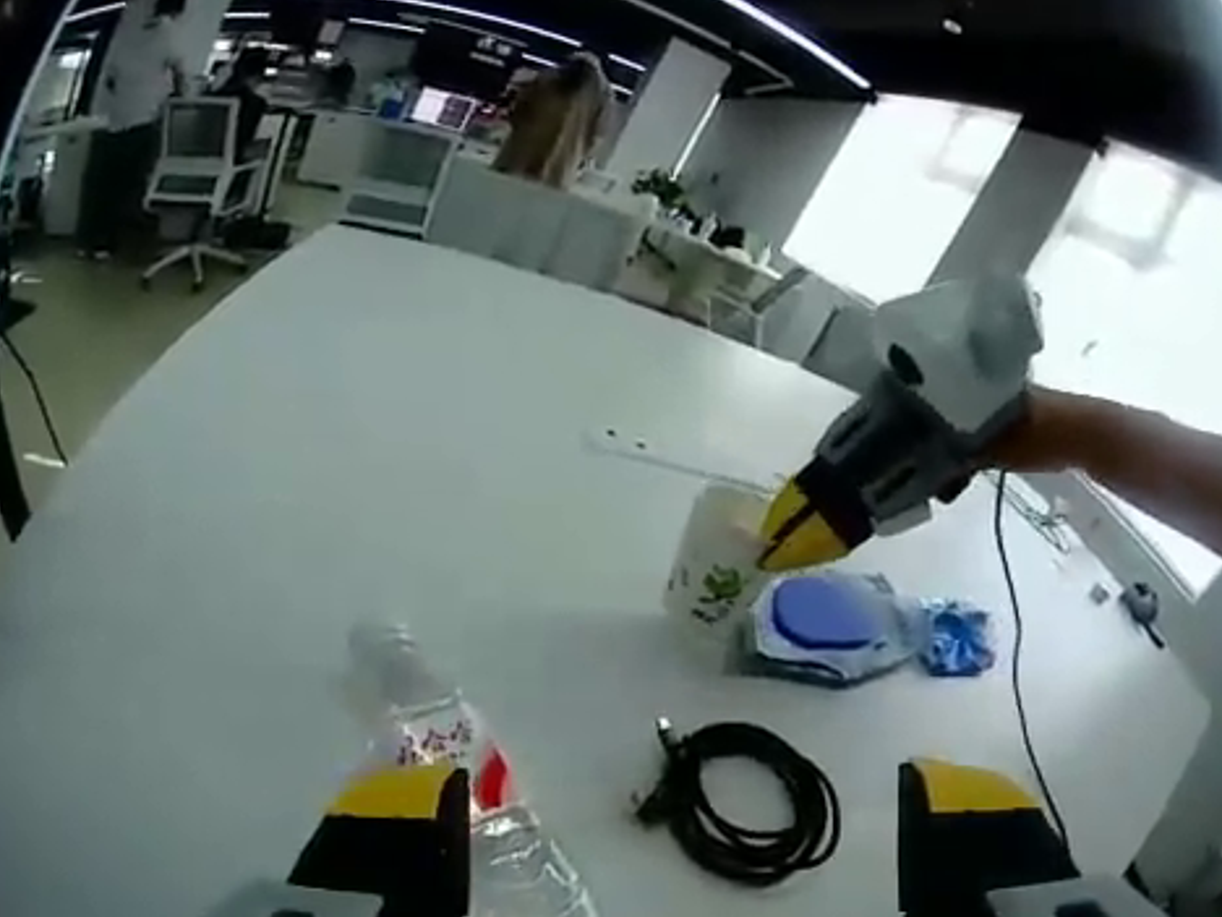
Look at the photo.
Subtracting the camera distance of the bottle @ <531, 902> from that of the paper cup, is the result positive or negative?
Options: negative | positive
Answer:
positive
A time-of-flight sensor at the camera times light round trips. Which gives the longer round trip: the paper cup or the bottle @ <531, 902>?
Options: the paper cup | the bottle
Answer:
the paper cup
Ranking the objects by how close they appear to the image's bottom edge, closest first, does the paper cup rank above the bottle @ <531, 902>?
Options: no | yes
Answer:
no
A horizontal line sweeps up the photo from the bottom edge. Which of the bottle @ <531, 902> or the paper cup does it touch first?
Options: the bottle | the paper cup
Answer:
the bottle
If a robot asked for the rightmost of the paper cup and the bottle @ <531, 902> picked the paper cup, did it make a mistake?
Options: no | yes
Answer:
no
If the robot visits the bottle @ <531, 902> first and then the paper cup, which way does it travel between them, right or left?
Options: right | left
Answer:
right
